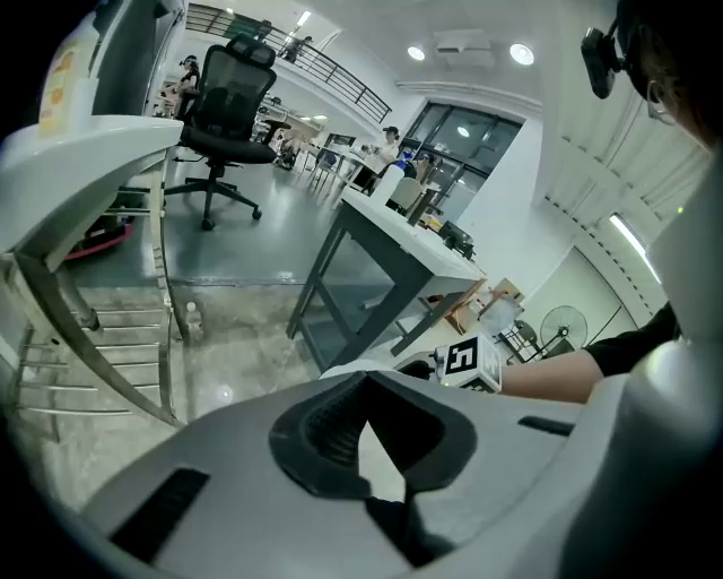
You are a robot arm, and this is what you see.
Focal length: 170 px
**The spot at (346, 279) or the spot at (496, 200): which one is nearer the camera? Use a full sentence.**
Between the spot at (346, 279) and the spot at (496, 200), the one closer to the camera is the spot at (346, 279).

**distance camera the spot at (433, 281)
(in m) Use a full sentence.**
The spot at (433, 281) lies at roughly 0.36 meters from the camera.

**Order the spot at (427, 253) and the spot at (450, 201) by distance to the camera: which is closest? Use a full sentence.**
Of the spot at (427, 253) and the spot at (450, 201), nearest the camera position is the spot at (427, 253).

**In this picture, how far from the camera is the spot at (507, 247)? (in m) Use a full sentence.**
The spot at (507, 247) lies at roughly 2.98 meters from the camera.

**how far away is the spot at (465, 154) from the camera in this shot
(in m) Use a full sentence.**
From the viewpoint of this photo, the spot at (465, 154) is 3.59 meters away.

